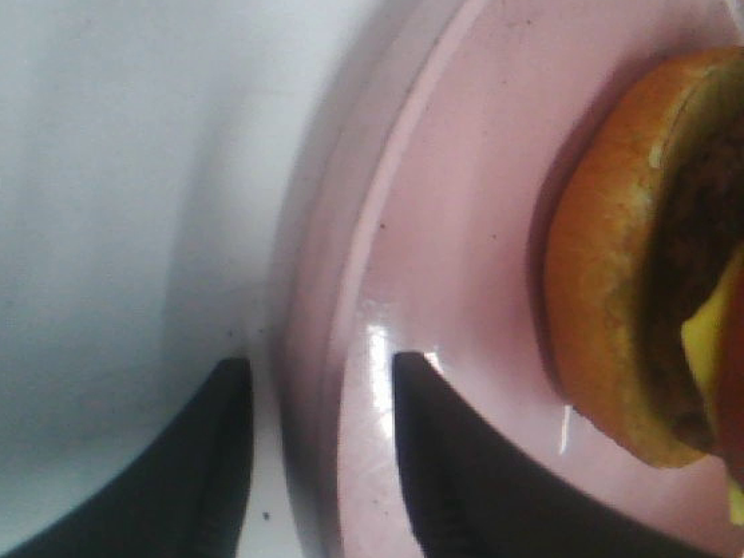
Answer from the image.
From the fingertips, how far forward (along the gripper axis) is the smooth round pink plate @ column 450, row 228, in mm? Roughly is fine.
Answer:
approximately 38 mm
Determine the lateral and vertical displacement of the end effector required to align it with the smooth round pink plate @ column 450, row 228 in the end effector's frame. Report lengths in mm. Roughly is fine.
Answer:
25 mm to the right / 27 mm up
